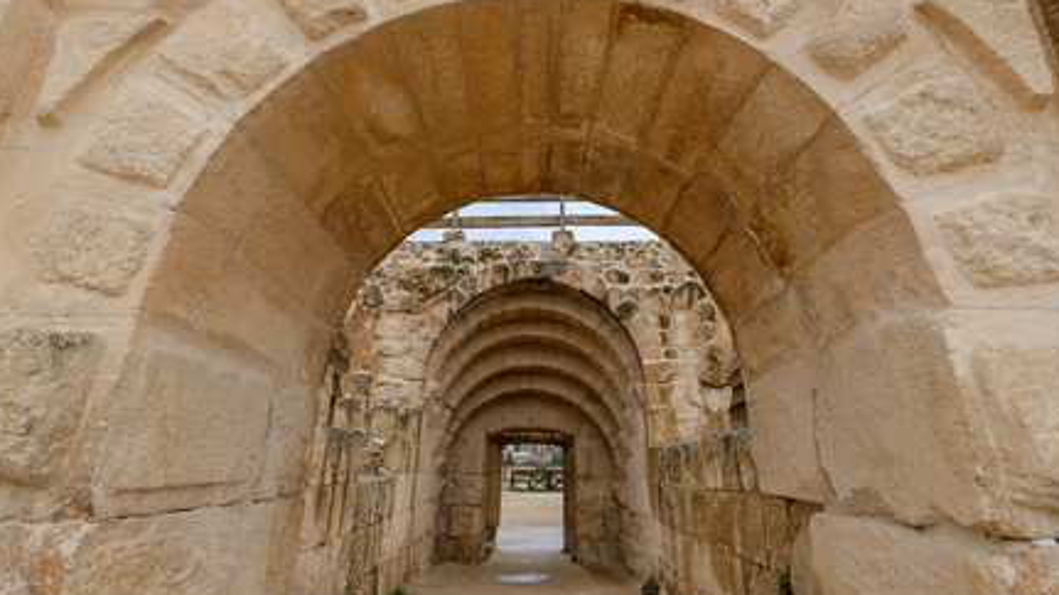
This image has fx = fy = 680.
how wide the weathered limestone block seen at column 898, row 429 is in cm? 66 cm
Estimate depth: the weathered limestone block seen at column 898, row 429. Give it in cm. 227 cm
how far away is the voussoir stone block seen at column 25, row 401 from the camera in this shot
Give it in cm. 206 cm
